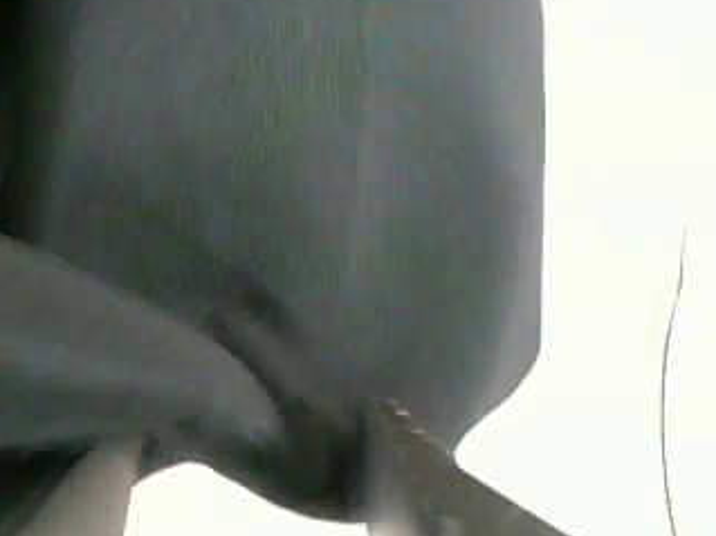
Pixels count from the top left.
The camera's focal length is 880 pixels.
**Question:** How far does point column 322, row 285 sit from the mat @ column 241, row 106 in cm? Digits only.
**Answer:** 3.2

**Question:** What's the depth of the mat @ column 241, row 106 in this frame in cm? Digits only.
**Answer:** 14.3

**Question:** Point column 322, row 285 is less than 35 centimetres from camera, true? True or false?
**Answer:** true

